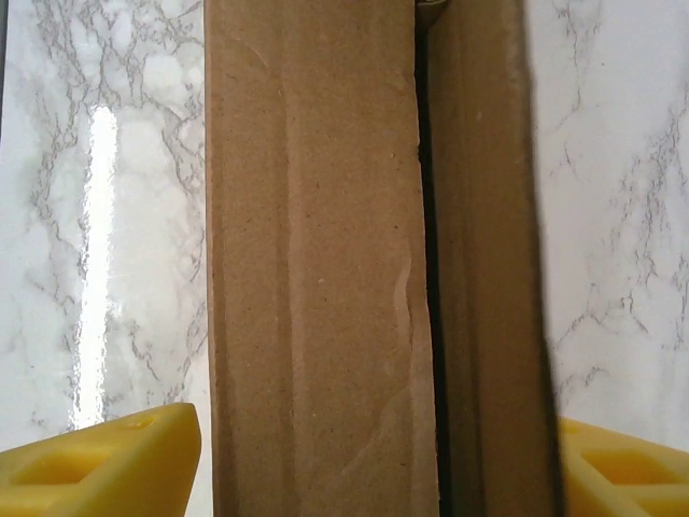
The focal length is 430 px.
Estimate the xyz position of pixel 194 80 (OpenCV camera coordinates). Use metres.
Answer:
(-0.088, -0.107, 0.248)

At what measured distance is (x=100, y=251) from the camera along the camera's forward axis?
0.757 feet

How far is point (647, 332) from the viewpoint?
28.5 centimetres

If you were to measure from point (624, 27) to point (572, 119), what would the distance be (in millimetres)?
86

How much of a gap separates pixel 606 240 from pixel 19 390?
36.3 cm

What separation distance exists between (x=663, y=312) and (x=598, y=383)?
7.1cm

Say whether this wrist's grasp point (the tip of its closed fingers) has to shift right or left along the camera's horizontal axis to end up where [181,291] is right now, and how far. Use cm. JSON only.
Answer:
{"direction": "left", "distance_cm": 9.2}

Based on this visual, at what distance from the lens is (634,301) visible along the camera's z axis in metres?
0.286

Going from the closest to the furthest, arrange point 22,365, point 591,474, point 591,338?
1. point 591,474
2. point 22,365
3. point 591,338

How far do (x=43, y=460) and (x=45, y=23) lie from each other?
0.870ft

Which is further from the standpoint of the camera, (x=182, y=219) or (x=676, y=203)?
(x=676, y=203)

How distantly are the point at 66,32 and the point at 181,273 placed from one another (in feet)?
0.495

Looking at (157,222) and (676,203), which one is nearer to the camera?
(157,222)

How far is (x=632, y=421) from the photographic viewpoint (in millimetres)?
277

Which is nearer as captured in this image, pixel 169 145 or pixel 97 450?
pixel 97 450

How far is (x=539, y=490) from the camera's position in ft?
0.237

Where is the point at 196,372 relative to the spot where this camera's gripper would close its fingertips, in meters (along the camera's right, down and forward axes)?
(-0.082, 0.025, 0.141)

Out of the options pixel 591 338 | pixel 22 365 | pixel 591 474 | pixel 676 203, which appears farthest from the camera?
pixel 676 203

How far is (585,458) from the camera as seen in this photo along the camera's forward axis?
0.221 ft

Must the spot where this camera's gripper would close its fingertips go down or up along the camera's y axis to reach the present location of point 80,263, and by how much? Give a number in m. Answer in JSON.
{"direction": "up", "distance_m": 0.035}

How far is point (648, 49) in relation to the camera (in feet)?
1.005

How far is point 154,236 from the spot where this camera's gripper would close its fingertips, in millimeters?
186

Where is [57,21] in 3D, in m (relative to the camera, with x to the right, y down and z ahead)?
(-0.162, -0.136, 0.237)

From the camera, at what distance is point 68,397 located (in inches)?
8.73

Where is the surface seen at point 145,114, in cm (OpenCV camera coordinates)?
(-11.4, -8.4, 24.1)

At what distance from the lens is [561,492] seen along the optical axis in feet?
0.216

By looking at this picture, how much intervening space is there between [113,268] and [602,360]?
307 mm
